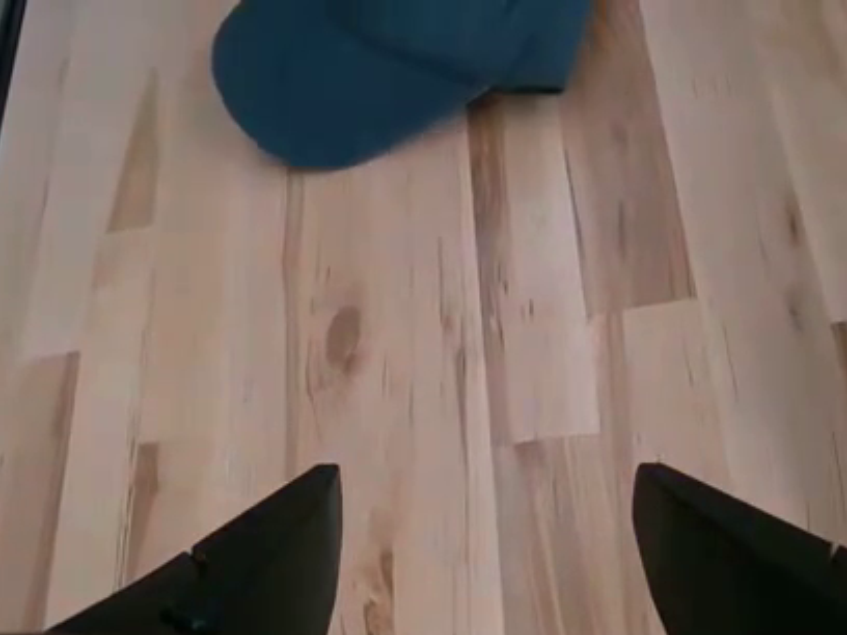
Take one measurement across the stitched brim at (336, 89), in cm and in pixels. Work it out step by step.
Real size ≈ 7.0 cm
Edge pixels: (297, 166), (361, 41)
Size in the image = √((361 − 297)² + (166 − 41)²) = 140 px
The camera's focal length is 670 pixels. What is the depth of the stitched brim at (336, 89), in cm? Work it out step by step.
Distance from the camera = focal length × real size / size in the image = 670 × 7.0 / 140 = 33.5 cm
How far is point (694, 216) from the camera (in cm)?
27.8
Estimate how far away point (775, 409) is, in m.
0.246
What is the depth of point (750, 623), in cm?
7.4
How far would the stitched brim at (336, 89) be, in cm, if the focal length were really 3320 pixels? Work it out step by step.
Distance from the camera = focal length × real size / size in the image = 3320 × 7.0 / 140 = 166.0 cm
